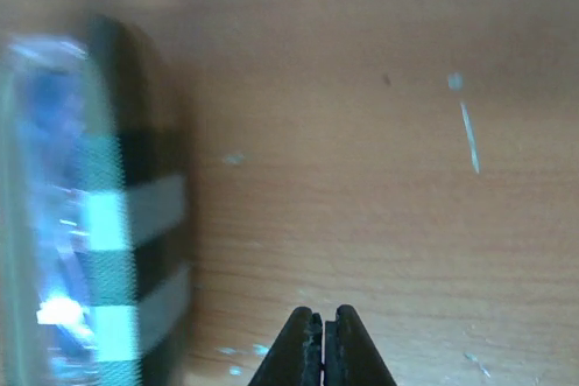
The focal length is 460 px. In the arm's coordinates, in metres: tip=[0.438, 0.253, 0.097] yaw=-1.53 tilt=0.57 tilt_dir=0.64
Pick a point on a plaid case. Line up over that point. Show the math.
Plaid case: at (133, 173)
Where the gripper would land: (396, 251)
Offset right in the image ≈ -0.066 m
Offset up in the image ≈ 0.031 m
Image right, in the arm's axes = (cos(yaw), sin(yaw)) = (cos(-1.53), sin(-1.53)) = (0.041, -0.999)
Image up, in the arm's axes = (-sin(yaw), cos(yaw)) = (0.999, 0.041)
Move = offset right × image right + offset up × image up = -0.066 × (0.041, -0.999) + 0.031 × (0.999, 0.041) = (0.028, 0.067) m
Goal = tip + move = (0.438, 0.253) + (0.028, 0.067) = (0.466, 0.320) m
Length of the move = √(0.028² + 0.067²) = 0.073 m
Already lined up (within 0.02 m)? 0.073 ≥ 0.02, so no
